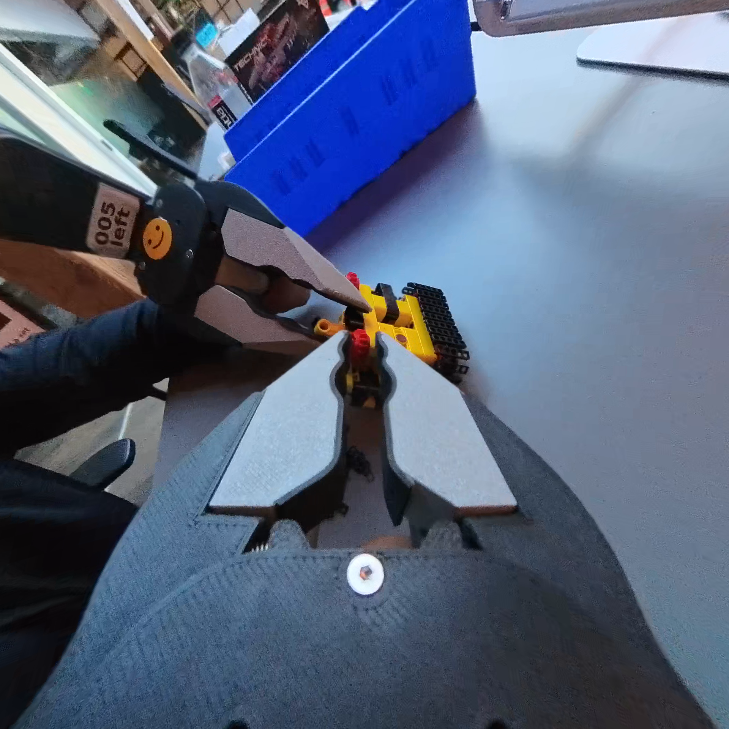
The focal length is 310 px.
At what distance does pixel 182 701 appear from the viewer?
3.8 centimetres

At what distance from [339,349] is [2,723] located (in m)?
0.385

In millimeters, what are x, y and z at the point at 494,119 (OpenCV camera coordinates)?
(127, -239, 298)

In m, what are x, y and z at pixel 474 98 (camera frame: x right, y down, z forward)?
(0.121, -0.293, 0.337)

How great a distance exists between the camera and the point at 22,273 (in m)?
0.814

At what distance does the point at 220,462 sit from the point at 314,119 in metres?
0.343

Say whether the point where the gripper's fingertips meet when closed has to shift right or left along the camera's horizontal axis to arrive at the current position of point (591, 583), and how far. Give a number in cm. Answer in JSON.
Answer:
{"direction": "right", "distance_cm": 3.9}

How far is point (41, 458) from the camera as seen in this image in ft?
8.133

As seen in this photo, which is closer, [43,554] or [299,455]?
[299,455]

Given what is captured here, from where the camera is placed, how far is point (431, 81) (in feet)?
1.009

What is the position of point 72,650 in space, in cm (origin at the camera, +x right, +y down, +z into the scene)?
(-4.3, 4.2, 4.5)

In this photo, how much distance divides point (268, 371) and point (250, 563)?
0.246 metres

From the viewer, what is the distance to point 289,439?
0.079 meters

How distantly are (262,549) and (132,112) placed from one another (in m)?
7.135

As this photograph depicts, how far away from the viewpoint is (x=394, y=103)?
0.310 m

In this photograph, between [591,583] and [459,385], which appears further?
[459,385]

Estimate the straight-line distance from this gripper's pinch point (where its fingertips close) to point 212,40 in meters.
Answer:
7.218

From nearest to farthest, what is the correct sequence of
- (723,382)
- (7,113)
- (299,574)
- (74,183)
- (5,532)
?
(299,574) < (723,382) < (74,183) < (5,532) < (7,113)

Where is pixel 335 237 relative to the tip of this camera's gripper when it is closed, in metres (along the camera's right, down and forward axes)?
(-0.032, -0.129, 0.191)

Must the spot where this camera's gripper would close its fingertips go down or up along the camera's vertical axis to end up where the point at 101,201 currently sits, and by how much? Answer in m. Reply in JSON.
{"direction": "up", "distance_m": 0.075}

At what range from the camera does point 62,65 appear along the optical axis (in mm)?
4331

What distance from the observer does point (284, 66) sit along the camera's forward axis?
0.687 metres

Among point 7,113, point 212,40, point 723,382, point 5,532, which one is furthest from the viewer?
point 212,40

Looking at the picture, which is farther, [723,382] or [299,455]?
[723,382]

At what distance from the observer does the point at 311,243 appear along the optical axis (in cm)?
36.6

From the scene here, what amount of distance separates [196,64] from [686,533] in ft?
2.408

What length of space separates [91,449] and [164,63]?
4.530m
